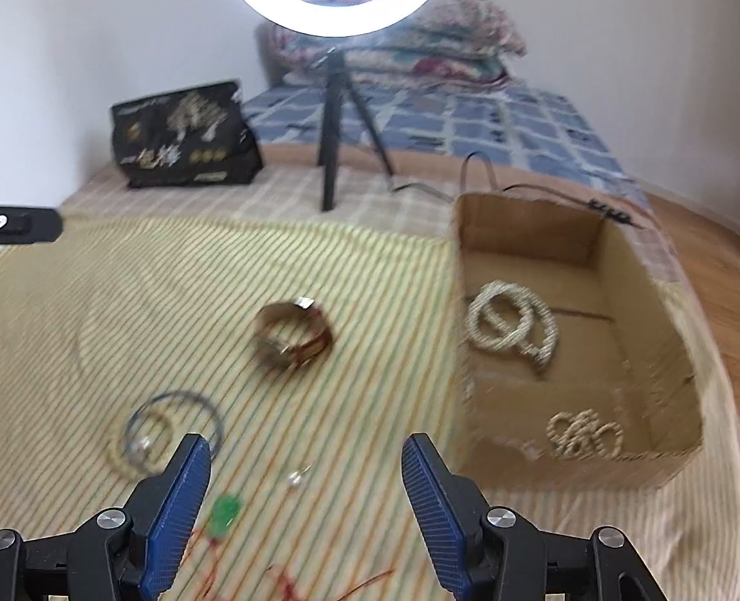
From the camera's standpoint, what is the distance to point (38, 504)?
17.8cm

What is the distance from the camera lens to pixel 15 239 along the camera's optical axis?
13.5 centimetres

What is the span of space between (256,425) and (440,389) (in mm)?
128

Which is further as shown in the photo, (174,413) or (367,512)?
(174,413)

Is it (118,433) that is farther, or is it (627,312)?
(627,312)

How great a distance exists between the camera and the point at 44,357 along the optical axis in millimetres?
278

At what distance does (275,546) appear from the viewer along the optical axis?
0.19 metres

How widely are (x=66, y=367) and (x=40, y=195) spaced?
43.4cm

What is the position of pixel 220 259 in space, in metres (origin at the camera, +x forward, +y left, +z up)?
(0.382, 0.151, 0.044)

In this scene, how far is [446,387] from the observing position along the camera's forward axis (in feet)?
0.89

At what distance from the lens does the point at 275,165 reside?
0.57 metres

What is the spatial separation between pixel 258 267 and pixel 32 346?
25.2 centimetres

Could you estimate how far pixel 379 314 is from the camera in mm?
323

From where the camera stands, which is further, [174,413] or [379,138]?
[379,138]

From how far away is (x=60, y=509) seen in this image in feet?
0.59

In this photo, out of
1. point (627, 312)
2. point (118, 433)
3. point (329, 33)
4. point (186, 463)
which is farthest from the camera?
point (329, 33)

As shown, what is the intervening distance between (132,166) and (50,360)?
0.36m

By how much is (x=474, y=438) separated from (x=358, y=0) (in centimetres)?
42.9

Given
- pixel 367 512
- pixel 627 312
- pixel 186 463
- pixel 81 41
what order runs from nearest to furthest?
pixel 186 463
pixel 367 512
pixel 627 312
pixel 81 41

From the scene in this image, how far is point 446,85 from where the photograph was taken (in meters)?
1.04

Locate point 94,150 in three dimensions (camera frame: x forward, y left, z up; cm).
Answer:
(58.3, 50.7, 30.5)

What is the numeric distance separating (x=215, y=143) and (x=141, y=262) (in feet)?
0.70

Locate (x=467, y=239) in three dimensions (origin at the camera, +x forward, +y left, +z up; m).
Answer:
(0.385, -0.098, 0.062)
